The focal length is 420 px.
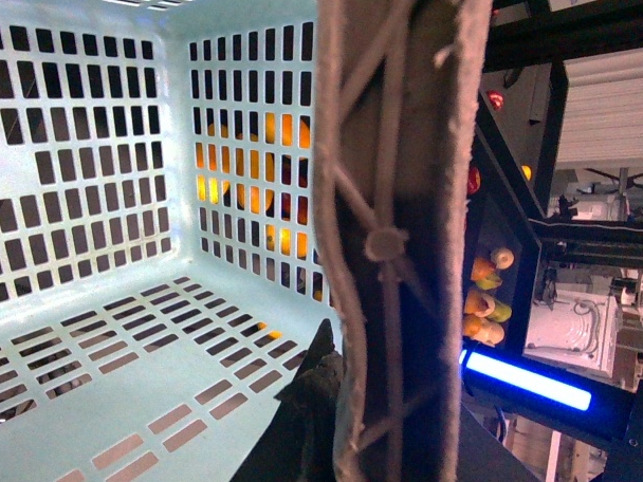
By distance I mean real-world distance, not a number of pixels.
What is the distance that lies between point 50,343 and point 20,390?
1.63 inches

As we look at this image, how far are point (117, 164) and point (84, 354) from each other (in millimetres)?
137

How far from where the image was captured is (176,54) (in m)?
0.307

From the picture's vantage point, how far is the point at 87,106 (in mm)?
283

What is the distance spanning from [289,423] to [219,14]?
0.271 meters

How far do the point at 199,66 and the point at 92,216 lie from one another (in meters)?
0.136

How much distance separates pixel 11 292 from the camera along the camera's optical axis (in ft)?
0.925

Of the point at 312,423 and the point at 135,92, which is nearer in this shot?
the point at 312,423

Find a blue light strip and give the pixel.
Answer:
(526, 377)

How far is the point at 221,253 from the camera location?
36.7 cm

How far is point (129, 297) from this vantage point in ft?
1.107

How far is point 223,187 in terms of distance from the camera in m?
0.336

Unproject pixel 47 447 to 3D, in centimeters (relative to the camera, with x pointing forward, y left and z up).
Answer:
(22.4, 14.9, -11.2)

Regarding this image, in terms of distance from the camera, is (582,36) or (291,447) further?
(582,36)

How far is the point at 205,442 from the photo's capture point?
23.3cm

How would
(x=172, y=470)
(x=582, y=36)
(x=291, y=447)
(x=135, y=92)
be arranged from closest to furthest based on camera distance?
(x=291, y=447)
(x=172, y=470)
(x=135, y=92)
(x=582, y=36)

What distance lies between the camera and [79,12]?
0.265m

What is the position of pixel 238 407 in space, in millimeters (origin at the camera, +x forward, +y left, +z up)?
(254, 51, -101)
